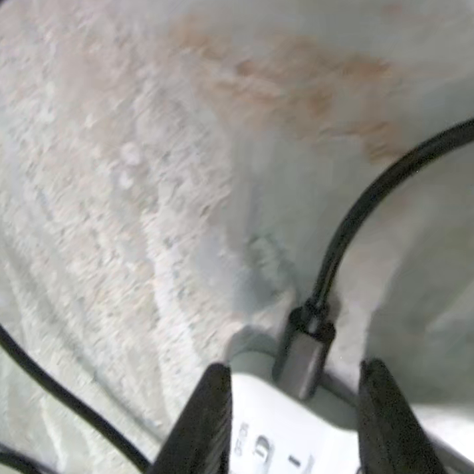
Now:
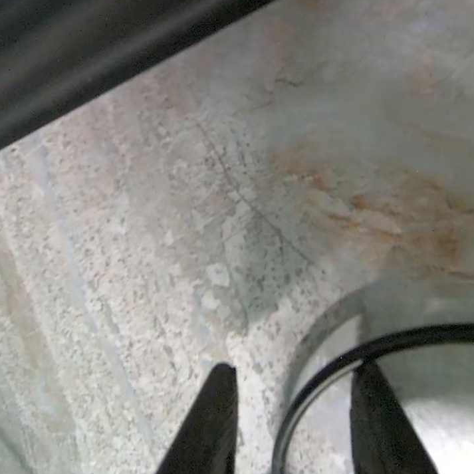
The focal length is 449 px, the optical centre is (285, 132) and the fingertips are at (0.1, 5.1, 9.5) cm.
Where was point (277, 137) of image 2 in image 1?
[173, 10]
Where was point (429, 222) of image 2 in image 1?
[303, 82]
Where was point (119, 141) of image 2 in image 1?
[44, 29]
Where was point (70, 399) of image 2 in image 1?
[16, 290]
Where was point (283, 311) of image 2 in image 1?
[186, 184]
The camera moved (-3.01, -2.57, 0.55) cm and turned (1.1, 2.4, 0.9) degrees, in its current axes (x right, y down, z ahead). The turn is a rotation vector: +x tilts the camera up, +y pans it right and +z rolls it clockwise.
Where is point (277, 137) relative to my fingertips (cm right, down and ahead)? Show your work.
Match in image 1: (173, 10)
Lens distortion: small
Without the rotation = (173, 10) rotated by (-1.1, -2.4, -0.9) degrees = (152, 20)
Disparity in x = 152 - 277 = -125 px
Pixels from centre = 152 - 285 = -133 px
Depth = (focal length * move right - pixels from centre * move ahead) / disparity = (449 * (-3.01) - (-133) * 0.55) / (-125) = (-1351.49 - (-73.15)) / (-125) = -1278.34 / (-125) = 10.2 cm
Right of the camera = (x - centre x) * depth / focal length = (277 - 285) * 10.2 / 449 = -0.2 cm
Down from the camera = (y - centre y) * depth / focal length = (137 - 132) * 10.2 / 449 = 0.1 cm
Offset = (right, down, depth) - fingertips = (-0.2, 0.1, 10.2) - (0.1, 5.1, 9.5) = (-0.3, -5.0, 0.7) cm
Between the fingers? no
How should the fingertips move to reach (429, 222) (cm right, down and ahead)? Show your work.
Match in image 1: (303, 82)
Lens distortion: small
Without the rotation = (303, 82) rotated by (-1.1, -2.4, -0.9) degrees = (283, 91)
Disparity in x = 283 - 429 = -146 px
Pixels from centre = 283 - 285 = -2 px
Depth = (focal length * move right - pixels from centre * move ahead) / disparity = (449 * (-3.01) - (-2) * 0.55) / (-146) = (-1351.49 - (-1.1)) / (-146) = -1350.39 / (-146) = 9.2 cm
Right of the camera ≈ 3.0 cm
Down from the camera ≈ 1.7 cm
Offset = (right, down, depth) - fingertips = (3.0, 1.7, 9.2) - (0.1, 5.1, 9.5) = (2.9, -3.4, -0.3) cm
Between the fingers? no
